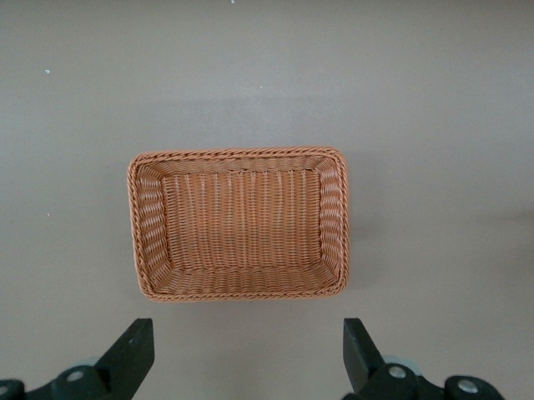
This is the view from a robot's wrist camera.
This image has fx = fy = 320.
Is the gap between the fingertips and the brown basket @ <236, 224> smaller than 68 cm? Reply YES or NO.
YES
